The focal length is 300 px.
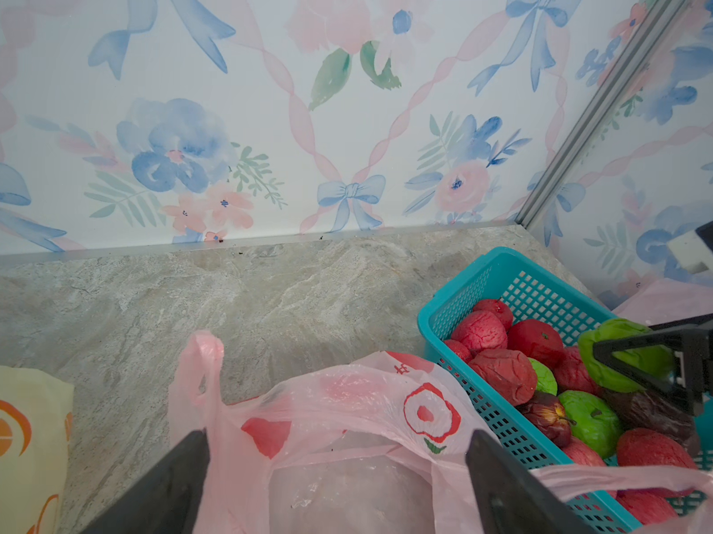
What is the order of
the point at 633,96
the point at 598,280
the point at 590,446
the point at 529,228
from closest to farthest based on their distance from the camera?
the point at 590,446 → the point at 633,96 → the point at 598,280 → the point at 529,228

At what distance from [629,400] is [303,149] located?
540 millimetres

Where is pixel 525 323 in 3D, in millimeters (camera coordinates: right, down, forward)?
(244, 77, 451)

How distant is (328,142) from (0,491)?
504 millimetres

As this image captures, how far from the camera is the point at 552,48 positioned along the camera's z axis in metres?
0.552

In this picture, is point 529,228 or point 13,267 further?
point 529,228

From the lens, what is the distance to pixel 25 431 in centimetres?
20.0

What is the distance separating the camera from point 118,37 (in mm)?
334

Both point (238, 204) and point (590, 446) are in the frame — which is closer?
point (590, 446)

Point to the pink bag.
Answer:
[334,392]

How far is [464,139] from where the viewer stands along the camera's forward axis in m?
0.607

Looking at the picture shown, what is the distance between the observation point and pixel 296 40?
40.3 centimetres

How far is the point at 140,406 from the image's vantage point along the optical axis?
321 mm

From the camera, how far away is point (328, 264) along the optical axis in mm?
540

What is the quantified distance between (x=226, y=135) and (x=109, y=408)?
0.365m

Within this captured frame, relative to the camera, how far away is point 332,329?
1.467 feet

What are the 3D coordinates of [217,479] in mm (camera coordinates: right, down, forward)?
(-93, 133, 192)

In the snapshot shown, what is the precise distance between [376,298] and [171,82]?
0.409 m
